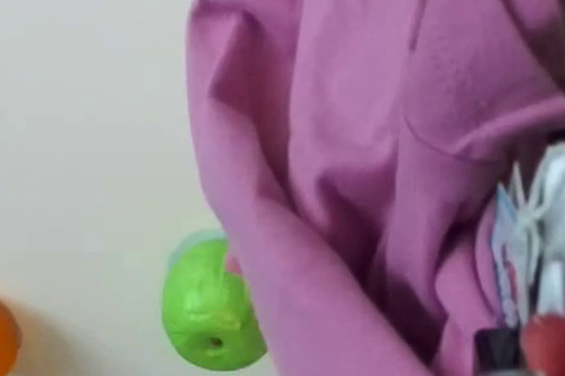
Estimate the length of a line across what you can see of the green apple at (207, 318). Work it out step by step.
Actual size ≈ 8.2 cm
Edges: (183, 244), (225, 370)
Size in pixels = √((225 − 183)² + (370 − 244)²) = 133 px
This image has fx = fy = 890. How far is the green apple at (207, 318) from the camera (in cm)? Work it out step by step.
Depth = focal length × actual size ÷ size in pixels = 890 × 8.2 ÷ 133 = 54.9 cm
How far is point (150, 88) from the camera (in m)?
0.509
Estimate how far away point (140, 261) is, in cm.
59.1
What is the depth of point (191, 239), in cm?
57.7
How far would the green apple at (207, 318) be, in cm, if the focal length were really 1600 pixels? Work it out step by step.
Depth = focal length × actual size ÷ size in pixels = 1600 × 8.2 ÷ 133 = 98.6 cm
